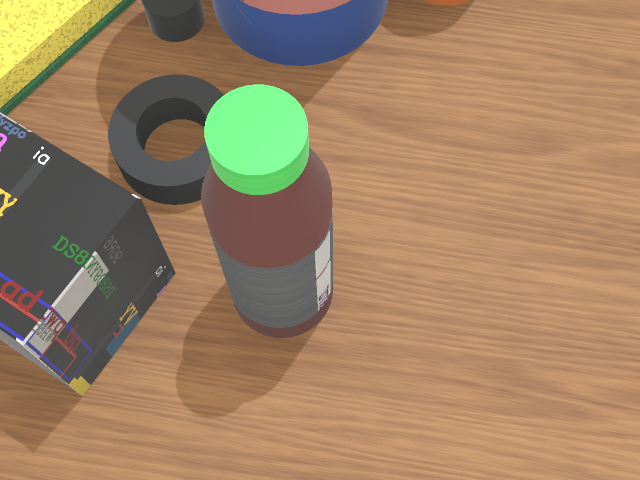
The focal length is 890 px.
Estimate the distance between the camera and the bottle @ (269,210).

27.3 cm

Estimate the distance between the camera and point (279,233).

28.2 cm

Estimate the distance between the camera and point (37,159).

32.5 cm

